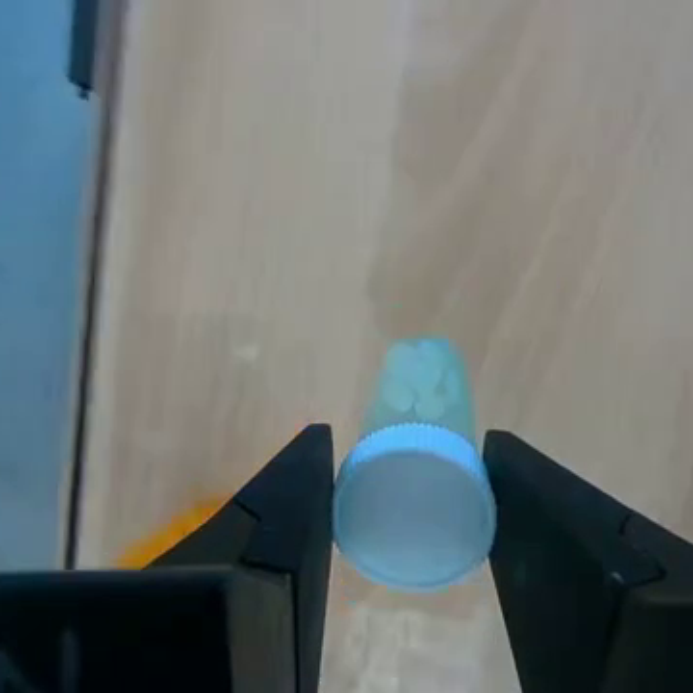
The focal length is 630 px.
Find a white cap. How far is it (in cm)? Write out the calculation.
Location: (414, 493)
Edges: (414, 424), (414, 590)
Size in pixels = 590 - 424 = 166 px
Real size ≈ 2.5 cm
Distance from the camera = focal length · real size / size in pixels = 630 · 2.5 / 166 = 9.5 cm
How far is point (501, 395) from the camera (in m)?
0.190
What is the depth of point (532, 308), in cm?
18.4
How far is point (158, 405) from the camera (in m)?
0.218
